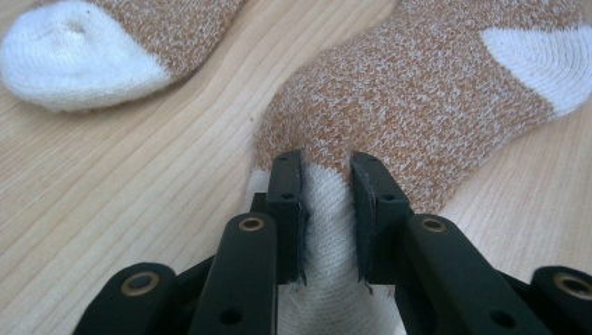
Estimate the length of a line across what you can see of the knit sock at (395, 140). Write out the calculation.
True span ≈ 7.2 cm
Edge pixels: (305, 66), (453, 189)
Span in the image = sqrt((453 - 305)^2 + (189 - 66)^2) = 192 px
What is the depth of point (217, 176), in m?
0.126
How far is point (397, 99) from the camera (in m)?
0.116
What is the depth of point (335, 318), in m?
0.083
